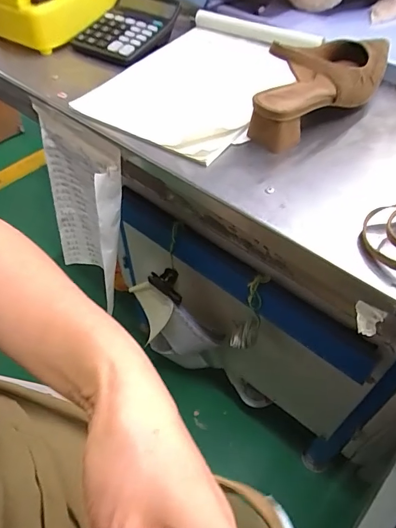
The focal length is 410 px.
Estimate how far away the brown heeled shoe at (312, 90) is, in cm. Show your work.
Edges: (250, 139), (388, 41)
Physical size across the view ≈ 19.6 cm
Size in pixels = √((388 - 250)² + (139 - 41)²) = 169 px
Distance from the camera = focal length × physical size / size in pixels = 410 × 19.6 / 169 = 47.6 cm
